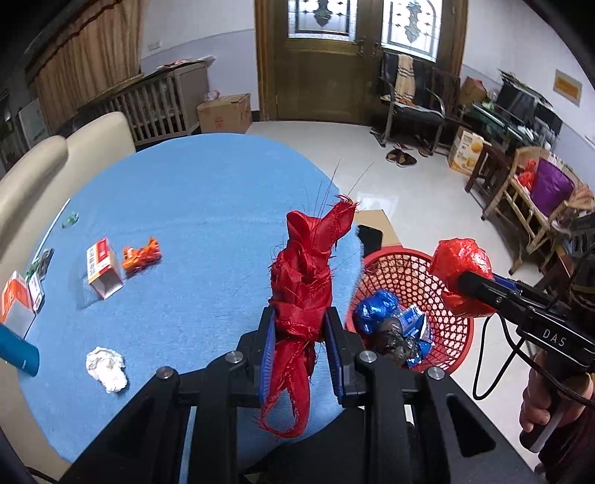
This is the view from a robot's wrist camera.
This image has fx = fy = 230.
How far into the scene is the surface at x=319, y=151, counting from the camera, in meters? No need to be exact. 1.8
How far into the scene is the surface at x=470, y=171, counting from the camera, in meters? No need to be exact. 1.6
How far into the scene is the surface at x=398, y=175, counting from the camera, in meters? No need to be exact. 1.6
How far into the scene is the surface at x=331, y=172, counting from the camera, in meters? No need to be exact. 1.6
